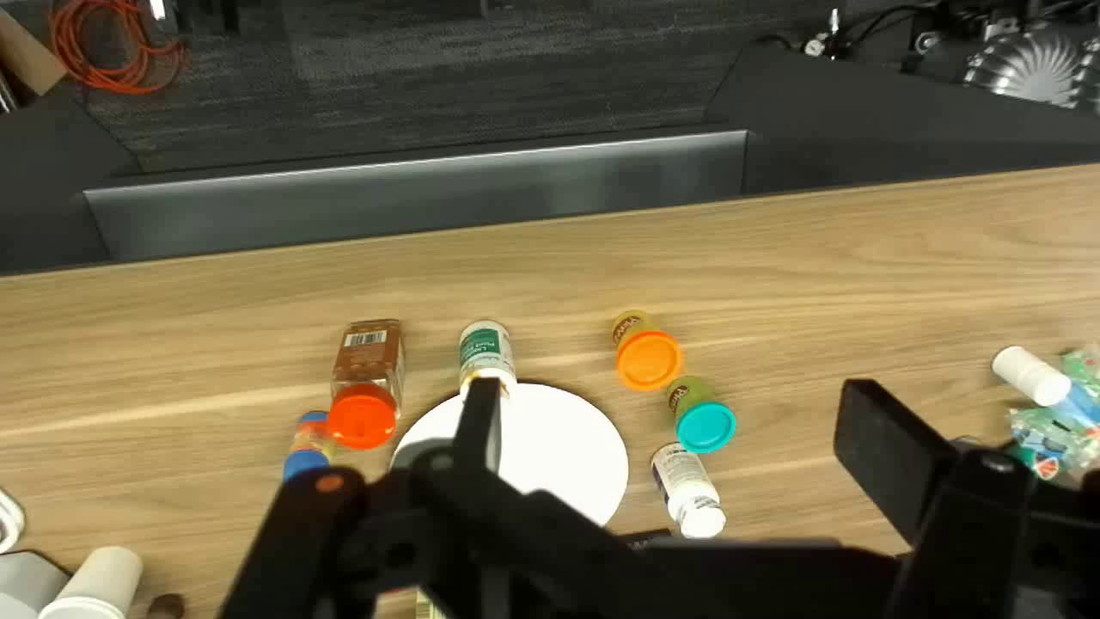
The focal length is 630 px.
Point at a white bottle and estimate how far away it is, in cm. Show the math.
Pixel: (681, 478)
Endpoints: (665, 501), (710, 481)
Size in the image = sqrt((710 - 665)^2 + (501 - 481)^2) = 49 px
True size: about 4.4 cm
Distance from the camera = focal length * true size / size in the image = 630 * 4.4 / 49 = 56.6 cm
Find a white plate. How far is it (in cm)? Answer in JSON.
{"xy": [563, 450], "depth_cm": 58.7}
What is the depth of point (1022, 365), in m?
0.590
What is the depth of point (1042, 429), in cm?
63.1
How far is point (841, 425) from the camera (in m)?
0.158
